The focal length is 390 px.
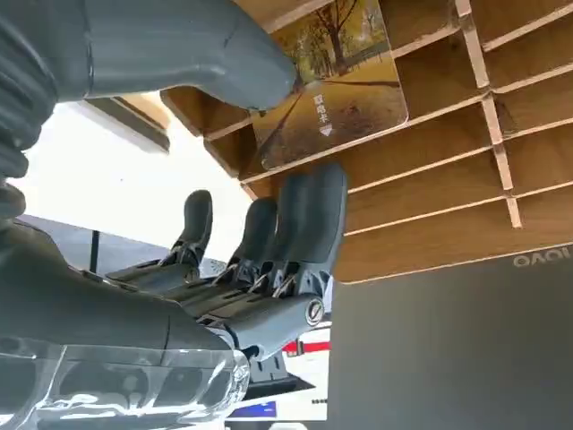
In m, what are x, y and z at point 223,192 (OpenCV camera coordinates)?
(-0.067, -0.024, 0.414)

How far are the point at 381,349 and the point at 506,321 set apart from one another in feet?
0.292

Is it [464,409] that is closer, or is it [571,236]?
[571,236]

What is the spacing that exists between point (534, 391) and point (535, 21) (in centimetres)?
21.6

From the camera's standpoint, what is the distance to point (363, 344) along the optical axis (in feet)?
0.993

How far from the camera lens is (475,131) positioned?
0.483 feet

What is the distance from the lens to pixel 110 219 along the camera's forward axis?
1.467 ft

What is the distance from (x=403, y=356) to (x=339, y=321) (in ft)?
0.202

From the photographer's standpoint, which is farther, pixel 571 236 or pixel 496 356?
pixel 496 356

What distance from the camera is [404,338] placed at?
28.9 cm

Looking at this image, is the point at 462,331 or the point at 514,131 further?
the point at 462,331

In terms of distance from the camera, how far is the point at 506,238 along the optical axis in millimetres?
177

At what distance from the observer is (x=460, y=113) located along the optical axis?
0.504 ft

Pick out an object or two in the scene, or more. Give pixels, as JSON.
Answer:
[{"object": "card", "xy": [330, 85]}]

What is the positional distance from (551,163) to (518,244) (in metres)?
0.039

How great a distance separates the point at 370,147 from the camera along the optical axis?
0.170 metres

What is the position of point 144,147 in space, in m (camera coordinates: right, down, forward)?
(-0.103, -0.049, 0.283)

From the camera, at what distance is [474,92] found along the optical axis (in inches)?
4.97
